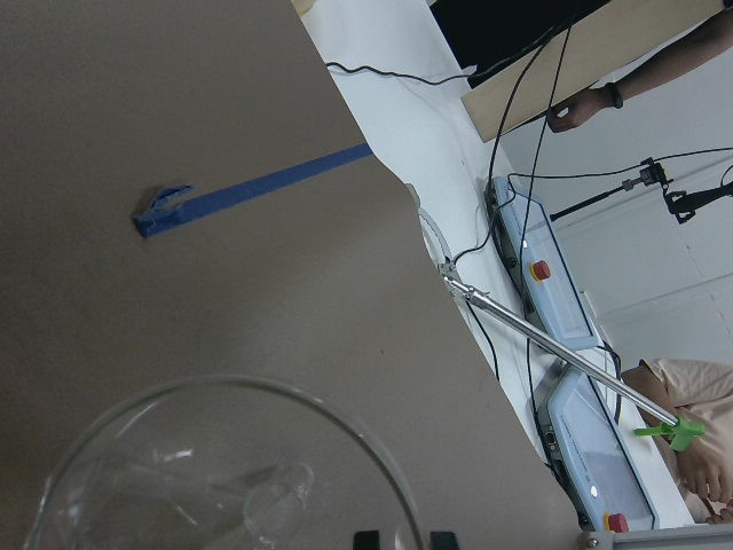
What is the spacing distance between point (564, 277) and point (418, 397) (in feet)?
2.188

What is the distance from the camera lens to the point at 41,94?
0.214 meters

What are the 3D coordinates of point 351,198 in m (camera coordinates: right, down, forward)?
(-0.010, -0.053, 0.359)

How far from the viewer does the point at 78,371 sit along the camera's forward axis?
0.188 metres

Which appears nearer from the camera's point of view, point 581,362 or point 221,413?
point 221,413

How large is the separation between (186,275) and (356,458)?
128mm

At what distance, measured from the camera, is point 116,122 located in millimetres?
238

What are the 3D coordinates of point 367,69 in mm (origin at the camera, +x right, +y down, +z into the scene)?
(1, -270, 691)

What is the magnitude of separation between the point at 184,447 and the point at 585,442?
655mm

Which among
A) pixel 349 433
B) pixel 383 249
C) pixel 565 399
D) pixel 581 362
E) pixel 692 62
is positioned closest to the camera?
pixel 349 433

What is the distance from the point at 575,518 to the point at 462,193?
1.578ft

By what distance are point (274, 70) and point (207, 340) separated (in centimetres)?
19.7

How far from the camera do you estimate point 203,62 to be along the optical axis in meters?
0.296

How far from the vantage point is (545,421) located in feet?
2.259

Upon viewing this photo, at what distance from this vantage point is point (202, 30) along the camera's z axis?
1.001 ft

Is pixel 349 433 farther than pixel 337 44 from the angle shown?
No

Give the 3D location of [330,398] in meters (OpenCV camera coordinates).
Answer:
(-0.019, 0.063, 0.278)

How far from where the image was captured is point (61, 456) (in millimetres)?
174

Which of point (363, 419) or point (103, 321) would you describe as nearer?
point (103, 321)

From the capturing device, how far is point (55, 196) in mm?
204

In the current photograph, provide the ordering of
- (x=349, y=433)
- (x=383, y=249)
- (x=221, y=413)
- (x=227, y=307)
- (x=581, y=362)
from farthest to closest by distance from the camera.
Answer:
(x=581, y=362)
(x=383, y=249)
(x=349, y=433)
(x=227, y=307)
(x=221, y=413)

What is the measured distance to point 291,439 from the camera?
250mm
